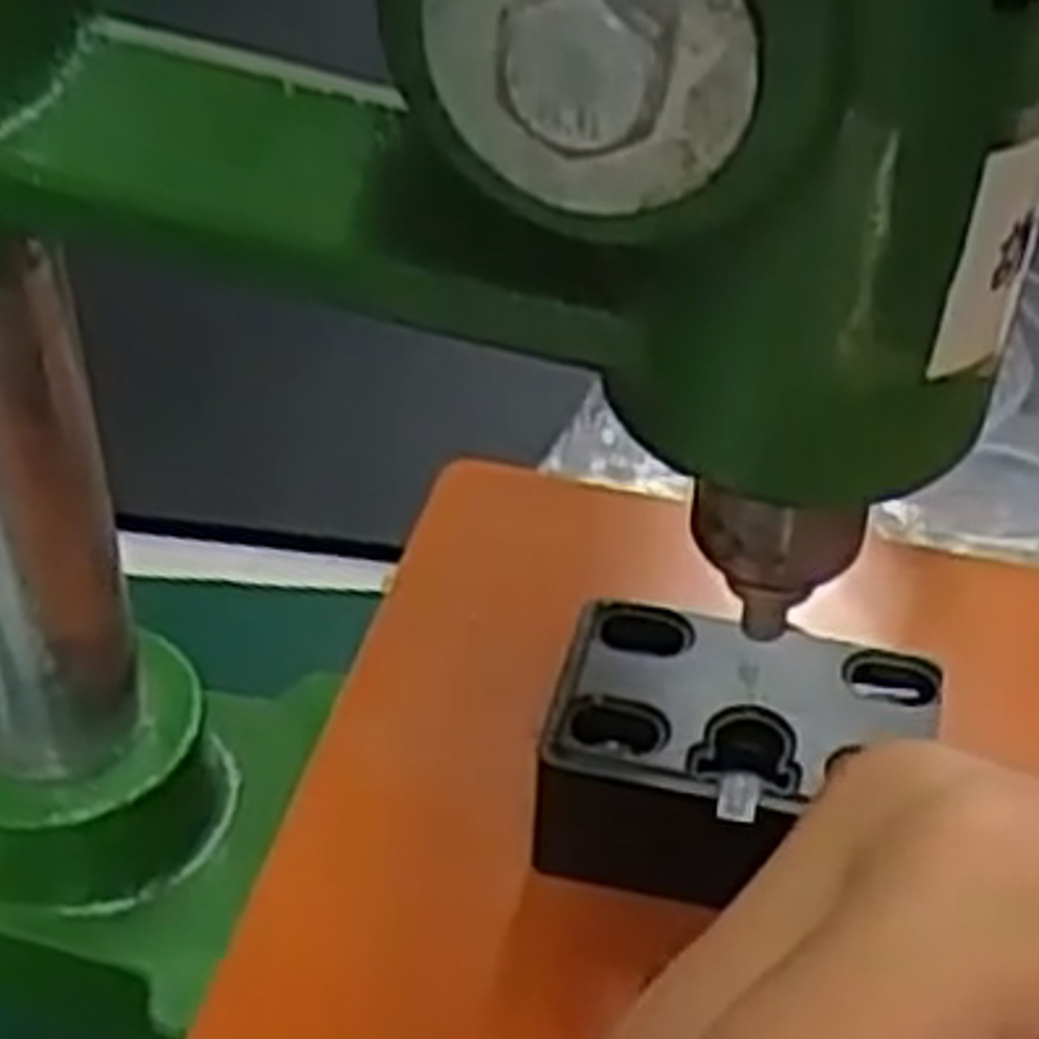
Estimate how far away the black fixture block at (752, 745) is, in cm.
26.2
